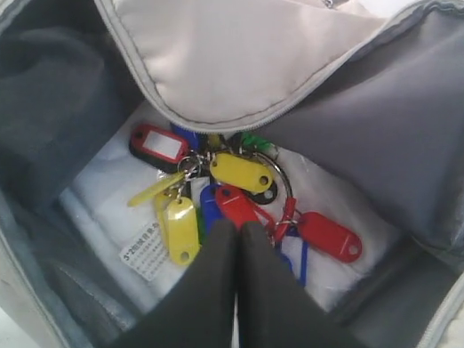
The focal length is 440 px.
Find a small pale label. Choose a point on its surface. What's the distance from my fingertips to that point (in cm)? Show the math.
Where the fingertips would meet: at (235, 254), depth ≈ 12.0 cm
Small pale label: at (145, 254), depth ≈ 30.5 cm
Ahead = object depth − fingertip depth = 30.5 − 12.0 = 18.5 cm
Right of the fingertips ≈ -6.4 cm
Down from the fingertips ≈ 4.9 cm
Distance = √(ahead² + right² + down²) = √(18.5² + (-6.4)² + 4.9²) = 20.2 cm
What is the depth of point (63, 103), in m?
0.290
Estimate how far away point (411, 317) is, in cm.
25.8
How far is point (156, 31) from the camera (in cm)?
24.7
